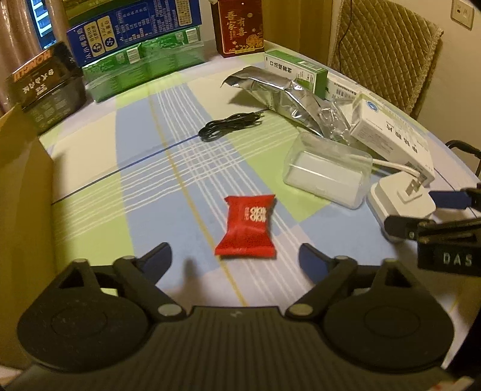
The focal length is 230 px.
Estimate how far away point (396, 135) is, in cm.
19.2
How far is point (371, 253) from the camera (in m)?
0.17
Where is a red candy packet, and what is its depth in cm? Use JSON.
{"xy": [246, 238], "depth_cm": 17.1}
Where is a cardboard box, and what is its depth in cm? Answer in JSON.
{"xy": [309, 75], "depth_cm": 28.5}
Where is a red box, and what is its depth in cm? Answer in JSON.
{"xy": [237, 19], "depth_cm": 38.6}
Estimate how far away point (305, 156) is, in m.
0.24
